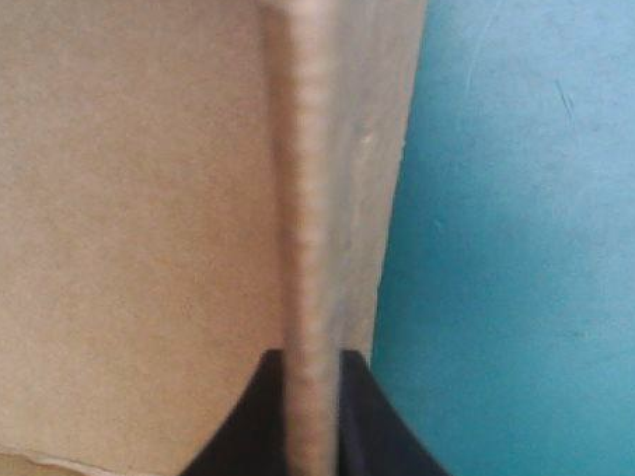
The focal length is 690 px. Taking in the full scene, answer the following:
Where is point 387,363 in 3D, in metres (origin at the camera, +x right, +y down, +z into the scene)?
(0.021, 0.038, 0.211)

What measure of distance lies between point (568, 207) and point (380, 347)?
0.221 ft

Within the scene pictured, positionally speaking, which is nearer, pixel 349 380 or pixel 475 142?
pixel 349 380

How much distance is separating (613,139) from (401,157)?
2.24 inches

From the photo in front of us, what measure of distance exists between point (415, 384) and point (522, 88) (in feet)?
0.300

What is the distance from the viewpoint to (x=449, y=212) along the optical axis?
0.659ft

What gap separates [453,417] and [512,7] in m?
0.119

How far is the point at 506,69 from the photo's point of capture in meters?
0.194

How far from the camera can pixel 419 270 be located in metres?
0.205

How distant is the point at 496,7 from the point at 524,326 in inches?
3.56

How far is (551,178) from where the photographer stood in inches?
7.67

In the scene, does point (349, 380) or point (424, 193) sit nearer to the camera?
point (349, 380)

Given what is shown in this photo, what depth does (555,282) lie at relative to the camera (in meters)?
0.198

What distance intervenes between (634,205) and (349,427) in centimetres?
13.3

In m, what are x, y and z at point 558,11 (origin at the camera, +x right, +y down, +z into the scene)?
(0.065, -0.062, 0.189)

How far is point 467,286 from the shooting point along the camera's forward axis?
203mm

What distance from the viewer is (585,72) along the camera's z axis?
190 mm

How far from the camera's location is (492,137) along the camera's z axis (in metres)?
0.196

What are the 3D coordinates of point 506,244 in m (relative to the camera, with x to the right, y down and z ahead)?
(0.054, 0.002, 0.199)

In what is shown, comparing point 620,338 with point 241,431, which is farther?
point 620,338

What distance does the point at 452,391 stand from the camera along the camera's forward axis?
20.9 centimetres
